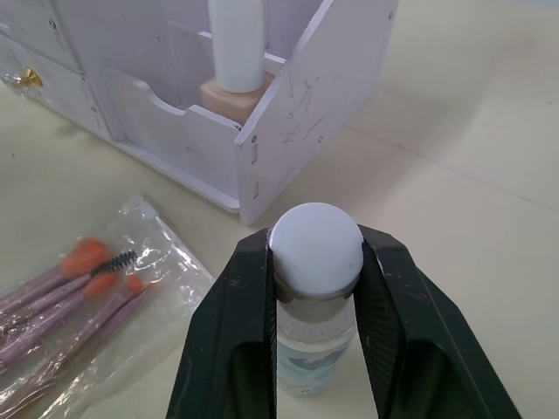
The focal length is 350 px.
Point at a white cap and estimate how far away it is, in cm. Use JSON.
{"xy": [315, 239], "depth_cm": 8.2}
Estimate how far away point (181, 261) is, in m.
0.197
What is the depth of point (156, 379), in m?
0.158
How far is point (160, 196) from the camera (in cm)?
22.7
